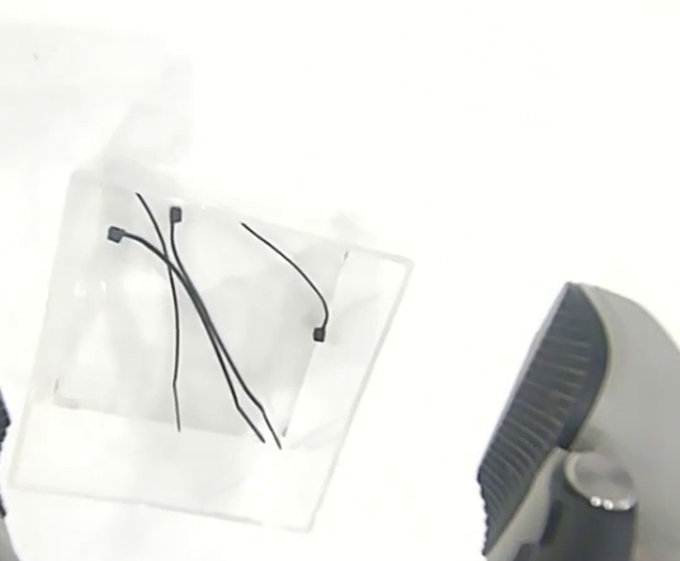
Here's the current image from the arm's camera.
Tell me how far into the scene the surface at (458,510) sits, measured from the camera.
approximately 24.9 cm
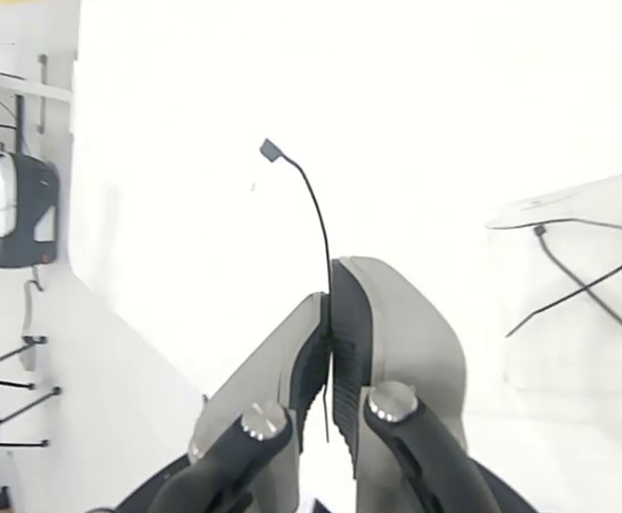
Tell me how far into the scene the surface at (61,429) sits, measured from the camera.
approximately 312.4 cm
